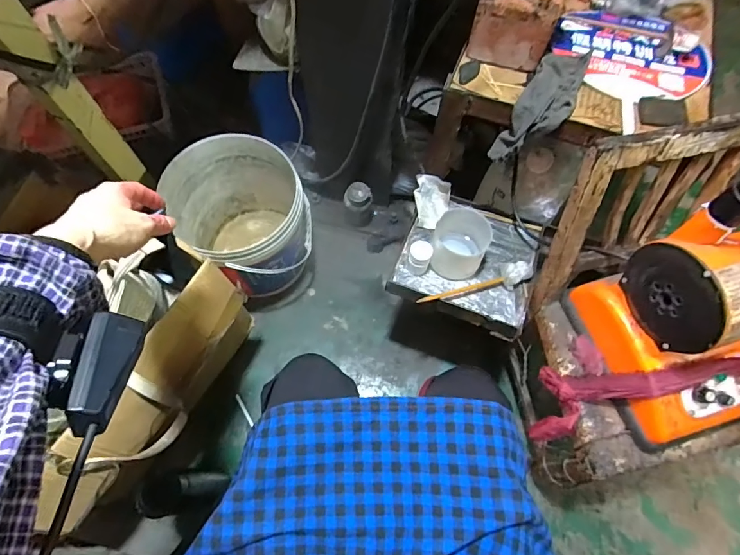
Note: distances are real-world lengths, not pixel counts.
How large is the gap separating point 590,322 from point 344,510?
1.447ft

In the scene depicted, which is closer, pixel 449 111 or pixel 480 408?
pixel 480 408

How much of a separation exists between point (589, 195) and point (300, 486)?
1.560ft

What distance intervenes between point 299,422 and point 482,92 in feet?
1.676

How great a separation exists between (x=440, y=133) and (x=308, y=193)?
0.493 metres

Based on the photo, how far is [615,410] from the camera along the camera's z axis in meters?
0.602

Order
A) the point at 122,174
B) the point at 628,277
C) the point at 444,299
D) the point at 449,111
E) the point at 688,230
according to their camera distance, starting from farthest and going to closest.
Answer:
the point at 122,174
the point at 444,299
the point at 449,111
the point at 628,277
the point at 688,230

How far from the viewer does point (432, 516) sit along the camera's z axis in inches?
14.98

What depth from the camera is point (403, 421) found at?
0.412 meters

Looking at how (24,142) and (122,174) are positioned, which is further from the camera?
(24,142)

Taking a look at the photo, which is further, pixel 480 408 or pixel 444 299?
pixel 444 299

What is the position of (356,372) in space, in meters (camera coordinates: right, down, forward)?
(-0.030, 0.210, 0.914)

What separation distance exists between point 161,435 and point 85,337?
45.2 centimetres

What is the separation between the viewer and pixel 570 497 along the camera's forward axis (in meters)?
0.819

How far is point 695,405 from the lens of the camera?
543 millimetres

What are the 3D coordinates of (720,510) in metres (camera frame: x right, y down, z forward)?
(0.723, 0.482, 0.855)

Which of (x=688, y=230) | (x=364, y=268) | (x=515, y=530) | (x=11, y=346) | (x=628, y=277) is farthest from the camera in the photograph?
(x=364, y=268)

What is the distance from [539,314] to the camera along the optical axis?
0.690 m

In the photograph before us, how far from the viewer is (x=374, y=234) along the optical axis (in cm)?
106.6

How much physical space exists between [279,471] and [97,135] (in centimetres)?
67.8

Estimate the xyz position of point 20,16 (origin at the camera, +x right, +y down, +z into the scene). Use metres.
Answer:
(-0.475, -0.355, 0.563)

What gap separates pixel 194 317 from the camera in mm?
625

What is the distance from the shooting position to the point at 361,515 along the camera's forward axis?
0.383 metres
